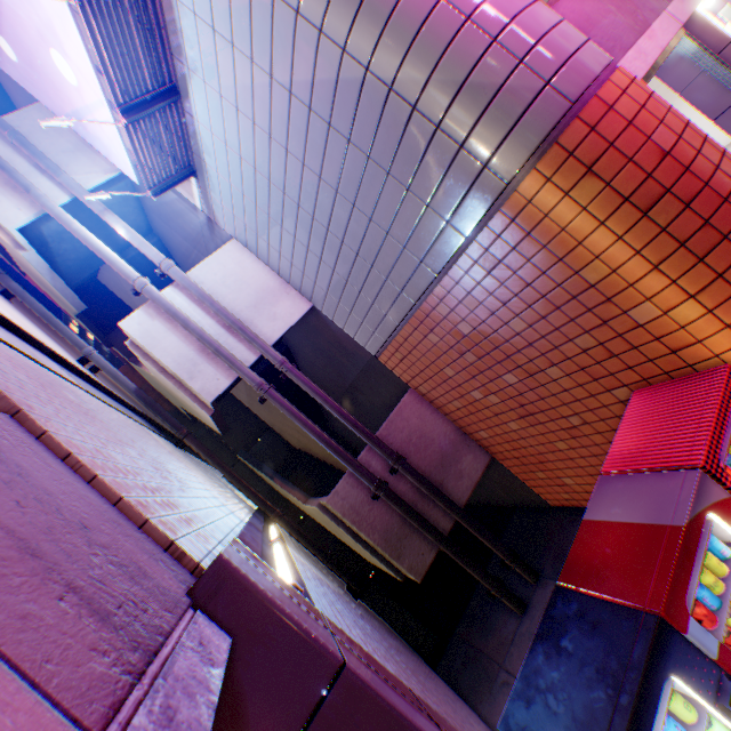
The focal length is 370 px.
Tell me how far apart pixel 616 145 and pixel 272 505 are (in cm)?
745

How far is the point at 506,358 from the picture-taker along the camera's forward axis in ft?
16.1

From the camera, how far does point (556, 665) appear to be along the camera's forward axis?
256 cm

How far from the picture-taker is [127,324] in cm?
625

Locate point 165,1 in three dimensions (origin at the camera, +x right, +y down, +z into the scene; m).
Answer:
(-2.28, -4.14, 4.16)

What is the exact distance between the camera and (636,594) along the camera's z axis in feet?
8.04

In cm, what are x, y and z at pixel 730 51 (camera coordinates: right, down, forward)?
(429, -369, 430)

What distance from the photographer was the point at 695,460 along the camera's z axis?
279 cm

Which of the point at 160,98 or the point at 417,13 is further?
the point at 160,98

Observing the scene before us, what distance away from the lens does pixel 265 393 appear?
6039mm

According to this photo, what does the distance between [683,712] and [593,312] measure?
9.91 ft

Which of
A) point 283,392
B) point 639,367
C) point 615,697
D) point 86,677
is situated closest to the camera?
point 86,677

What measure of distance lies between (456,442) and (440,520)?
4.75ft

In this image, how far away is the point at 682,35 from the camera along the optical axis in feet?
14.3

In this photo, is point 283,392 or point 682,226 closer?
point 682,226

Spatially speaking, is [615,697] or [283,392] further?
[283,392]

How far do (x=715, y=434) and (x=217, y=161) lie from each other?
6959 mm

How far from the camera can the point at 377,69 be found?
3279 mm

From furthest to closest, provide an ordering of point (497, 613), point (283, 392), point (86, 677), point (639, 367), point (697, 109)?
point (283, 392), point (497, 613), point (697, 109), point (639, 367), point (86, 677)

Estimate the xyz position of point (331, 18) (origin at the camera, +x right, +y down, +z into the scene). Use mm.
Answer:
(-298, -3069, 3236)

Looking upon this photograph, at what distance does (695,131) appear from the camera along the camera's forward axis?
10.1 ft

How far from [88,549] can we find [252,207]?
6.08 m

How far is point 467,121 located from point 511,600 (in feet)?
22.0
